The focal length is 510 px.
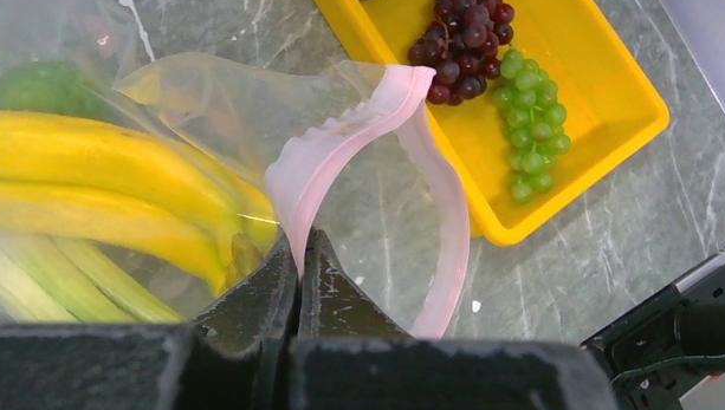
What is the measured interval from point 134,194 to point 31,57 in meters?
0.17

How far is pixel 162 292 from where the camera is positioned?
319mm

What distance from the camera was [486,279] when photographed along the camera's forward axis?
1.489ft

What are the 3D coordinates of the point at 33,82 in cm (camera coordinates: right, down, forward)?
(-23.5, -8.7, 34.3)

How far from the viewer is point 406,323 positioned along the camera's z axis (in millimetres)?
417

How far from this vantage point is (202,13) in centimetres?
41.5

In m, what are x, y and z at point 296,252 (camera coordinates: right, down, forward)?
(-0.015, 0.011, 0.118)

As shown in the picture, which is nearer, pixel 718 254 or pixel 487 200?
pixel 487 200

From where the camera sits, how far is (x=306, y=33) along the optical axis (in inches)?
17.60

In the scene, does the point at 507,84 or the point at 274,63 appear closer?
the point at 274,63

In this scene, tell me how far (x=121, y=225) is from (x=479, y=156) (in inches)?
12.45

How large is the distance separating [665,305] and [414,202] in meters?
0.27

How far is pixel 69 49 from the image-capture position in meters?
0.37

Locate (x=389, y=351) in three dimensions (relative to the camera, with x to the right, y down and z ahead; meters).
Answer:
(0.002, 0.010, 0.034)

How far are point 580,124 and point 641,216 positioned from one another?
113 millimetres

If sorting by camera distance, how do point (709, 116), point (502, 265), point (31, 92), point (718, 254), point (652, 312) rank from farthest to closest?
point (709, 116) → point (718, 254) → point (652, 312) → point (502, 265) → point (31, 92)

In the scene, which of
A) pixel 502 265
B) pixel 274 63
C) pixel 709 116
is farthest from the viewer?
pixel 709 116

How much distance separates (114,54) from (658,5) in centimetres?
62.6

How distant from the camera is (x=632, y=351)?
18.89 inches

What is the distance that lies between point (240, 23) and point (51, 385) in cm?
43.8

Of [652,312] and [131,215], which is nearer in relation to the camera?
[131,215]

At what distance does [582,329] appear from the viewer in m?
0.48

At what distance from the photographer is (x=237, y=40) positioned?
0.42m
